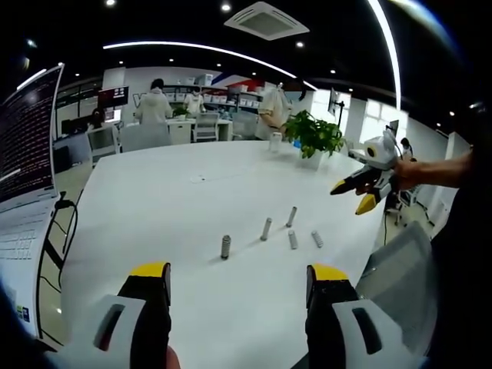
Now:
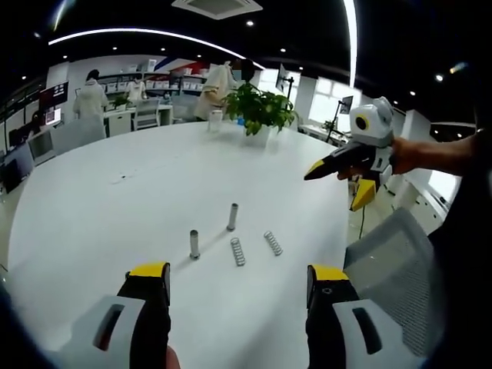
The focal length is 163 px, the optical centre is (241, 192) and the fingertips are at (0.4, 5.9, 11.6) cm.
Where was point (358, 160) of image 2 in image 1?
[371, 180]
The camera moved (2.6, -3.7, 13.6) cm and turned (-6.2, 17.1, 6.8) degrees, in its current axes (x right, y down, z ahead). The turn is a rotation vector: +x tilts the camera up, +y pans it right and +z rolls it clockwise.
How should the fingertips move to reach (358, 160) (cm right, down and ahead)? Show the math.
Same point in image 1: (371, 180)
Lens distortion: too large to triangulate
Depth by eye ~ 22.7 cm
Right of the camera ~ 20.6 cm
Down from the camera ~ -5.6 cm
From the fingertips = (right, down, depth) - fingertips = (20.6, -5.6, 22.7) - (0.4, 5.9, 11.6) = (20.2, -11.5, 11.1) cm
Would the fingertips close on that exact spot? no
